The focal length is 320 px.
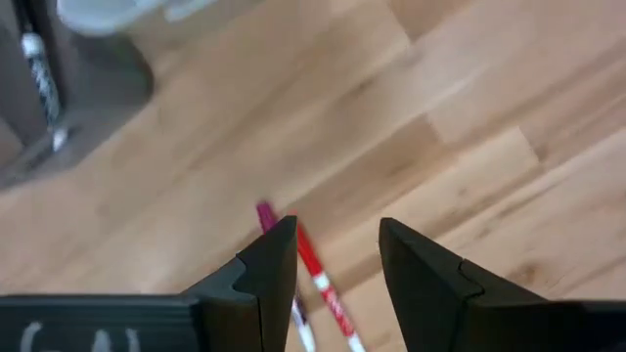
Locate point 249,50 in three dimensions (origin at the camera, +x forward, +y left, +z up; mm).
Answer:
(225, 46, 91)

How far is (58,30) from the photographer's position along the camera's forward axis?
8.98 inches

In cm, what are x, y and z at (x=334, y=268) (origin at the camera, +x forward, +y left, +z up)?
(25.6, -1.5, -7.3)

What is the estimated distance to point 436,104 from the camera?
0.736ft

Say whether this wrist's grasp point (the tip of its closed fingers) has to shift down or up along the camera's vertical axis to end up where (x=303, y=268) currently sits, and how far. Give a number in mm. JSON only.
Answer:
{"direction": "down", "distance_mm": 54}

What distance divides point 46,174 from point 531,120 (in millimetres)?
375

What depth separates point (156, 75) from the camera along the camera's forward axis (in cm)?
23.3

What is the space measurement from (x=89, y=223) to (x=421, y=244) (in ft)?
0.93

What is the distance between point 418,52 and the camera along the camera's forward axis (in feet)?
0.71

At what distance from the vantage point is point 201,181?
0.815 ft

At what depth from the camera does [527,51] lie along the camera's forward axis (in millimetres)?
213

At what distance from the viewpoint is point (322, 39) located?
22.0 centimetres

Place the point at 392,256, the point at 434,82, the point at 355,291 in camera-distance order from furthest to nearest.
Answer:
the point at 355,291 > the point at 434,82 > the point at 392,256

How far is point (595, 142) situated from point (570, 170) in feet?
0.08

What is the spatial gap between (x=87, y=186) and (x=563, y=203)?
37.1cm

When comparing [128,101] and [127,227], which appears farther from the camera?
[127,227]

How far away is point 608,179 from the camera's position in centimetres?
22.7

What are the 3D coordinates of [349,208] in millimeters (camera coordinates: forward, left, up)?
(245, -27, -23)

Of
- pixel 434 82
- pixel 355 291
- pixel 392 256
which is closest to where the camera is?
pixel 392 256

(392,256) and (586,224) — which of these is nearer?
(392,256)

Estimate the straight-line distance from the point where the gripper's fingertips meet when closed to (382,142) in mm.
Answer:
137

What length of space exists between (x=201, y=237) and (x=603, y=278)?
318 mm

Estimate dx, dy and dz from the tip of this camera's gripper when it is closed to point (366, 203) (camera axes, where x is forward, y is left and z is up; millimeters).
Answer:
(134, -29, 0)

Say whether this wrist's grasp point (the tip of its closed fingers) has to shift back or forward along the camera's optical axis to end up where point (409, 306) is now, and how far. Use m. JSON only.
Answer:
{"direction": "back", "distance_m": 0.027}

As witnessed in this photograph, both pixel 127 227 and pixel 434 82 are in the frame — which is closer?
pixel 434 82

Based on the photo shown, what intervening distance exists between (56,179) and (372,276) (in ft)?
0.88

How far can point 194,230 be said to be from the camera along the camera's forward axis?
258mm
